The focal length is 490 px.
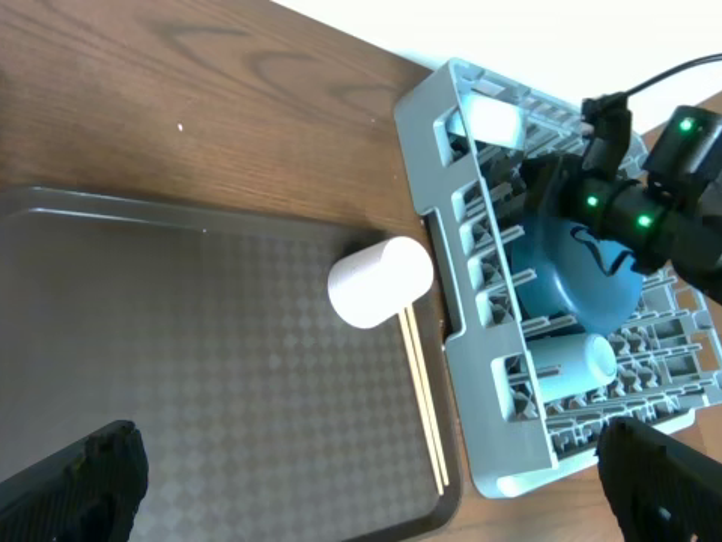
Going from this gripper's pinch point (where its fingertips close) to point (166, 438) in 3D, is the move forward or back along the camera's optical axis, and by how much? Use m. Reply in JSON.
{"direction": "forward", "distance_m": 0.261}

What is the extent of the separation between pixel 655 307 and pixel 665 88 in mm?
379

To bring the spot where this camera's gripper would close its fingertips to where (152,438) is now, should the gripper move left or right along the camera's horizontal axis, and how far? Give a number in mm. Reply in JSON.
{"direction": "left", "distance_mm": 150}

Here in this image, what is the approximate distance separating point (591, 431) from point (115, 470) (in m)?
0.634

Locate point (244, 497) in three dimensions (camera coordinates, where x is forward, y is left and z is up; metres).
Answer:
(0.373, 0.089, -0.173)

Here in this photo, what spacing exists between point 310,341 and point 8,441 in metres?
0.231

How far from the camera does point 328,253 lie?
496mm

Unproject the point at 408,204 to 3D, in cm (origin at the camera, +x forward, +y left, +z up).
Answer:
(59.3, -5.8, 8.1)

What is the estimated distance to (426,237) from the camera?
1.936ft

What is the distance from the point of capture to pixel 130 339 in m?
0.366

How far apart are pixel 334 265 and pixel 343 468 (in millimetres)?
189

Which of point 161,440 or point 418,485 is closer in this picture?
point 161,440

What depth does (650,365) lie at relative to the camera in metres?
0.706

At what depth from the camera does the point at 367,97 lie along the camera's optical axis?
2.019 ft

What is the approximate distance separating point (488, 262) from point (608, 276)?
0.564 feet

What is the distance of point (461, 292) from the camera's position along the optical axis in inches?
20.93

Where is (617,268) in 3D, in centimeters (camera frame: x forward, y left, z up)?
(57.0, -30.3, 0.3)

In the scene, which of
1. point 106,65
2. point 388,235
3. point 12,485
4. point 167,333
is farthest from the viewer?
point 388,235

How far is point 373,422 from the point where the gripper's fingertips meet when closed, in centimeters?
38.1

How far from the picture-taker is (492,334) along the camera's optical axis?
0.496 m

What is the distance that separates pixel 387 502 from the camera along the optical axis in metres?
0.441

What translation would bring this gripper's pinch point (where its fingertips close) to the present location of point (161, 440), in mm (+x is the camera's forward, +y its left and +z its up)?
(260, 145, -89)

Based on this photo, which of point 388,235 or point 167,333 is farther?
point 388,235

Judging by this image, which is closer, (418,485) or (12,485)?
(12,485)

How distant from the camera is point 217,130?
1.551ft

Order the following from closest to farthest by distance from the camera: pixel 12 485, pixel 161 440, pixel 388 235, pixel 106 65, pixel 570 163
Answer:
pixel 12 485 < pixel 161 440 < pixel 106 65 < pixel 570 163 < pixel 388 235

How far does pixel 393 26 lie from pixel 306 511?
0.576 metres
